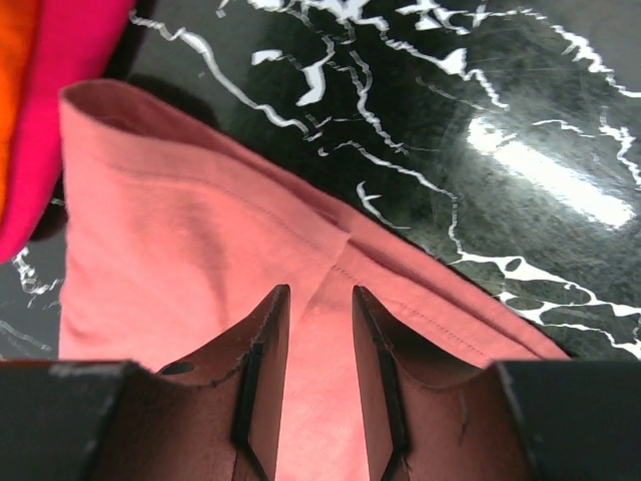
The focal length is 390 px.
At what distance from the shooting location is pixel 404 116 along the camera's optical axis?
5.65 inches

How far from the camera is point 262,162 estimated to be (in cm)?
16.3

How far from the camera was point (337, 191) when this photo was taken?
6.42 inches

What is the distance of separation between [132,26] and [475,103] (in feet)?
0.44

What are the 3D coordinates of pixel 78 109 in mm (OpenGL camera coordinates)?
(-95, 52, -150)

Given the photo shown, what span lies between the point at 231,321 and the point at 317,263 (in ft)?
0.19

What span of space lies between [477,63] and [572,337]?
0.12 metres

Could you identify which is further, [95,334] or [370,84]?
[95,334]

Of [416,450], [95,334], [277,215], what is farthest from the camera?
[95,334]

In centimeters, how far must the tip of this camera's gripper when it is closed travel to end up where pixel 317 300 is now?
3.8

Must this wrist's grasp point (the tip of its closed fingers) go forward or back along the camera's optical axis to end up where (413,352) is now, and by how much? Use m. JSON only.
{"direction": "back", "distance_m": 0.063}

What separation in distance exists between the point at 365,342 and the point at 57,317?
8.91 inches

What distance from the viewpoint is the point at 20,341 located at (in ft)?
0.88

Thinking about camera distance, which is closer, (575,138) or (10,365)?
(10,365)

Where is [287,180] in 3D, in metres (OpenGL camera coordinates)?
(-0.015, 0.027, -0.164)

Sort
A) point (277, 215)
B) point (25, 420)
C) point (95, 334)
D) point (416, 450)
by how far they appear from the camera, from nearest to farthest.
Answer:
point (25, 420) → point (416, 450) → point (277, 215) → point (95, 334)

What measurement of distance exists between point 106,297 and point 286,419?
12.1 centimetres

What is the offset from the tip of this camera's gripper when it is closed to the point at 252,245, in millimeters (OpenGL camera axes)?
(-31, 19, -28)

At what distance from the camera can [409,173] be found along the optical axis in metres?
0.15

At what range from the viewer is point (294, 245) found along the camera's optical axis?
17.3 cm

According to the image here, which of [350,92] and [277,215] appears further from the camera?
[277,215]

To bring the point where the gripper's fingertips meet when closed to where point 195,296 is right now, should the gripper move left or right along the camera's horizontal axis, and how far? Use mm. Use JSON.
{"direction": "left", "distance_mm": 62}

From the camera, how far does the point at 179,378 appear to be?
0.07m

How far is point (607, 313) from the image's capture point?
0.16m

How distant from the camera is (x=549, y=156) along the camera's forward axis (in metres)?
0.14

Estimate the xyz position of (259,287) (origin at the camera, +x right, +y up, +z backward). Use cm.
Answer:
(-3.1, -2.0, -18.7)
